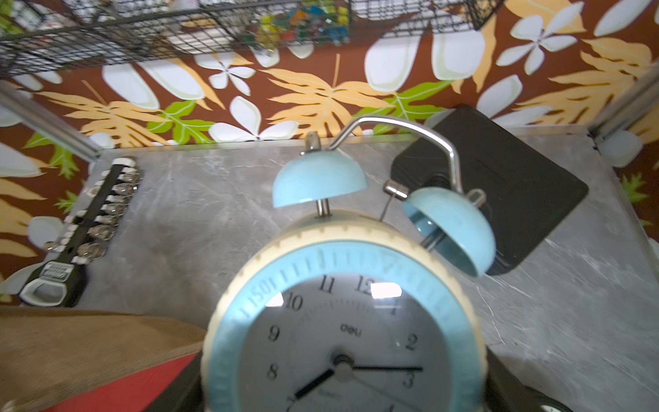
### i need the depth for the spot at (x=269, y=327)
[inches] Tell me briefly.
The distance from the camera to the spot at (x=269, y=327) is 2.8 inches.

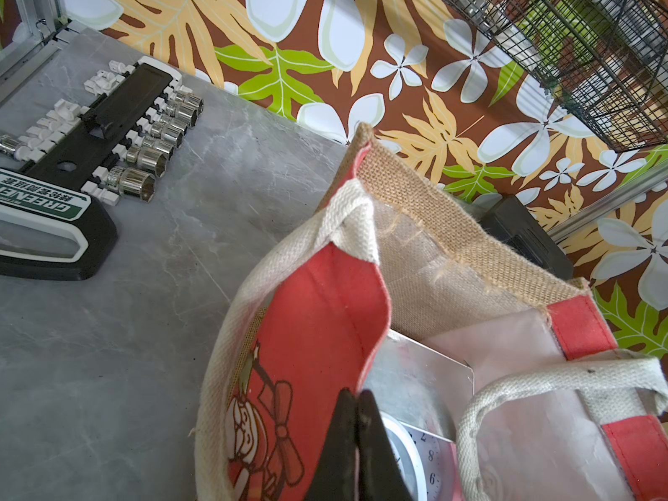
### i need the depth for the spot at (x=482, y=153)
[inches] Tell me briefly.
The distance from the camera to the spot at (x=482, y=153) is 24.5 inches.

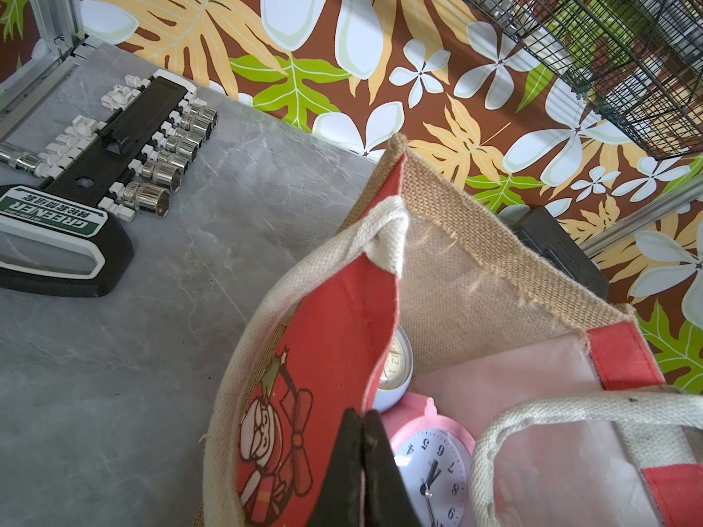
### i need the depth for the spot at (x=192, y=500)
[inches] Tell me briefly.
The distance from the camera to the spot at (x=192, y=500) is 9.1 inches.

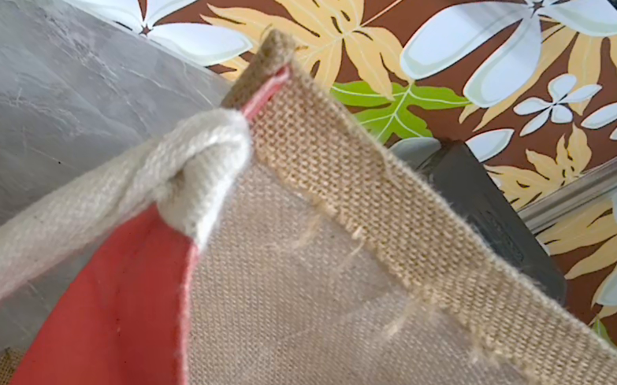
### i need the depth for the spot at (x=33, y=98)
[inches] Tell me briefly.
The distance from the camera to the spot at (x=33, y=98) is 14.9 inches.

